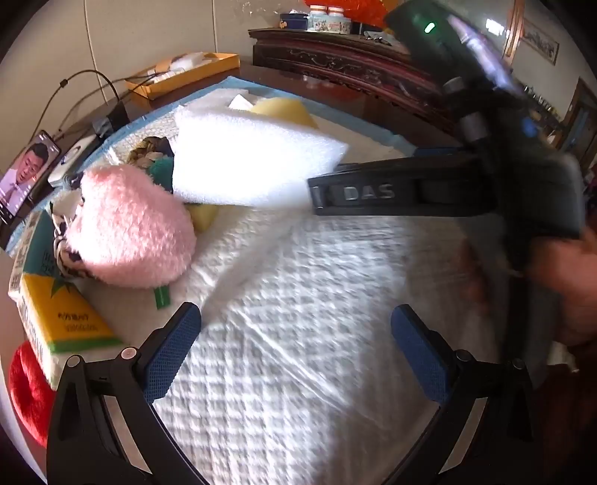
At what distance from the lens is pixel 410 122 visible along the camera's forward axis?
243 millimetres

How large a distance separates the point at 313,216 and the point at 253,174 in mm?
52

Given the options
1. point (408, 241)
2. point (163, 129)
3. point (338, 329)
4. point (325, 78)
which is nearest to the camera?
point (338, 329)

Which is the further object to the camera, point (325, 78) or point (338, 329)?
point (325, 78)

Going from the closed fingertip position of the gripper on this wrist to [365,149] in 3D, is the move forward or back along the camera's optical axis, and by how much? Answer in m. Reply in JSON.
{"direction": "forward", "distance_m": 0.057}

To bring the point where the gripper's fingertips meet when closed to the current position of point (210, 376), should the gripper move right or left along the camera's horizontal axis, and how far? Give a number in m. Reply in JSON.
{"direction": "left", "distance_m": 0.039}

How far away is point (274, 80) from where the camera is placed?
0.288 m

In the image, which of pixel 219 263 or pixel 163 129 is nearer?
pixel 219 263

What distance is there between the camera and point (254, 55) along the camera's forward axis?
60.2 centimetres

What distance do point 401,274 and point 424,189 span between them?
77 mm

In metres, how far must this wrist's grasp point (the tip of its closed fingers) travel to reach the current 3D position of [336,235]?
0.048

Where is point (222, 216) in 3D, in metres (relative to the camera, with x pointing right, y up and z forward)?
(-0.046, 0.017, 0.138)

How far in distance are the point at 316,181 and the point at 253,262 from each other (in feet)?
0.186

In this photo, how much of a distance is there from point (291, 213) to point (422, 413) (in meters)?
0.141

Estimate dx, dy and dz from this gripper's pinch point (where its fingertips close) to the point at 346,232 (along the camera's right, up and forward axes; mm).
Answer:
(31, 42, 8)

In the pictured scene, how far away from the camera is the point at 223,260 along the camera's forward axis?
12.2cm

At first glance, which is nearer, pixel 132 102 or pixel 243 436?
pixel 243 436

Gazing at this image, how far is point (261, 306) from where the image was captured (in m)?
0.109

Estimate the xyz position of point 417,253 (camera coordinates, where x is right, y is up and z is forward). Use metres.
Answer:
(0.082, -0.006, 0.139)

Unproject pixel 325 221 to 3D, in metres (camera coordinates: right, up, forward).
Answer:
(0.018, 0.014, 0.142)

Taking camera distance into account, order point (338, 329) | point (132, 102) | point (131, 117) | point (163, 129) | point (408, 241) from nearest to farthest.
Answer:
point (338, 329)
point (408, 241)
point (163, 129)
point (131, 117)
point (132, 102)

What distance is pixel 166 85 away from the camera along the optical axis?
0.958 feet

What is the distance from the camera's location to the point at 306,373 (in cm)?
9.4

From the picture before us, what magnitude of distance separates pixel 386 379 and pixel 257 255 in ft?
0.312

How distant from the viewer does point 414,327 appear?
0.271ft

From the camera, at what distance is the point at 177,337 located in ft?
0.260

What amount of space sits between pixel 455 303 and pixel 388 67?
1.789 ft
